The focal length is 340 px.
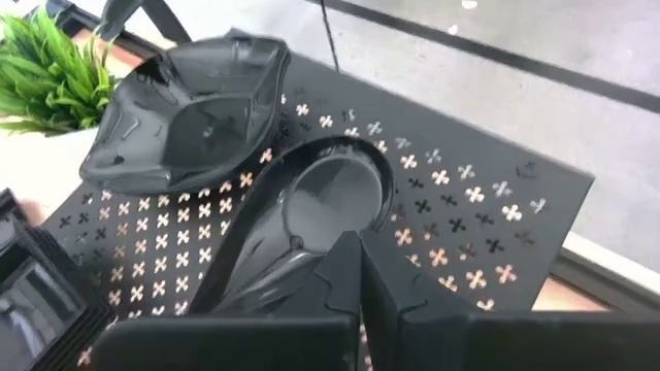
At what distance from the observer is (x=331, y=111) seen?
0.576ft

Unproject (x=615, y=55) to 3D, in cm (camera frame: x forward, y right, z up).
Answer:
(122.4, 106.0, 48.8)

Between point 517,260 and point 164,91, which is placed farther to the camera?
point 164,91

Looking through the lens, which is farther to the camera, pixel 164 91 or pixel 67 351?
pixel 164 91

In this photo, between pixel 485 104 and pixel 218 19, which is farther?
pixel 218 19

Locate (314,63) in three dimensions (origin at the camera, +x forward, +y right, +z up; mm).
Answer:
(191, -8, 71)

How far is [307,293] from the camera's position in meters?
0.065

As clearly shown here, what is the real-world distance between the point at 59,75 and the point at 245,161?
231mm

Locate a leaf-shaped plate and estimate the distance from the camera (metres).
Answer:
(197,107), 0.175 metres

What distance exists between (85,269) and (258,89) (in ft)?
0.403

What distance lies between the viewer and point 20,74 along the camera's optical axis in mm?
248

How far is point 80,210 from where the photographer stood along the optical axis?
17.8 centimetres

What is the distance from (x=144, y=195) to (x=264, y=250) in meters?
0.060

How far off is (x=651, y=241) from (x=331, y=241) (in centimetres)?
122.5

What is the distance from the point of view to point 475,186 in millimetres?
145

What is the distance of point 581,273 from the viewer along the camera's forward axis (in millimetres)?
228

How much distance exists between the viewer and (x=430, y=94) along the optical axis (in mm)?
1304

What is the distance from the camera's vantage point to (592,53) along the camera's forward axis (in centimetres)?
124.3
